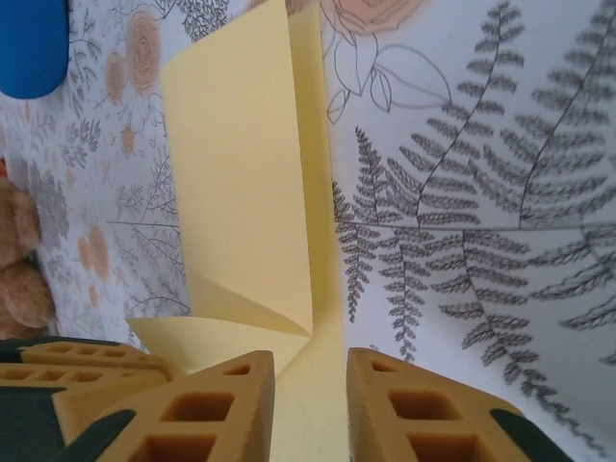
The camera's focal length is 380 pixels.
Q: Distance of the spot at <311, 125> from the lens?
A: The spot at <311, 125> has a depth from the camera of 0.124 metres.
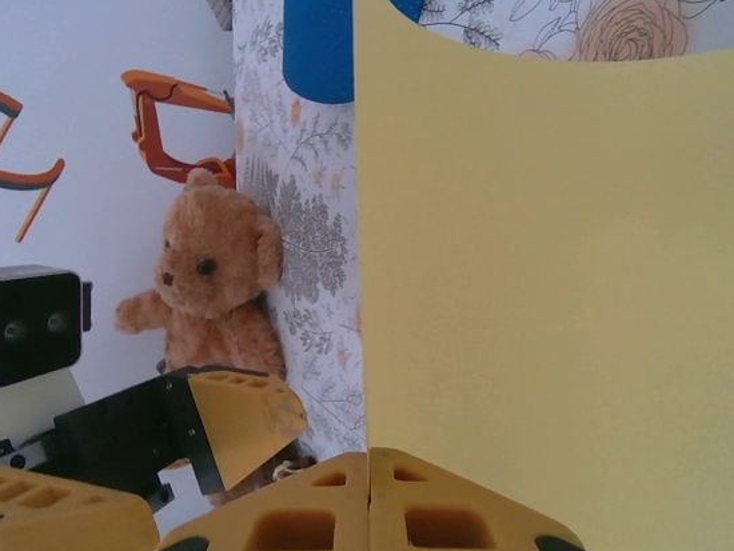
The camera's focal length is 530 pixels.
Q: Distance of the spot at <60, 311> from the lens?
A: The spot at <60, 311> has a depth from the camera of 0.216 metres.
